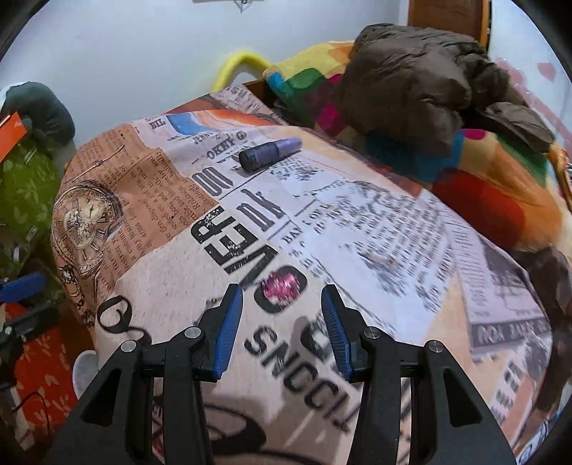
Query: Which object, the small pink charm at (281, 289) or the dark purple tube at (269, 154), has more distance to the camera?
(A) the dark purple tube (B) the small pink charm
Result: (A)
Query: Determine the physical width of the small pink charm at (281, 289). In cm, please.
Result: 2.7 cm
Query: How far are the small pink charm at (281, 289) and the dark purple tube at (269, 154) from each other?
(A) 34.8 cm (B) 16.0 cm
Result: (B)
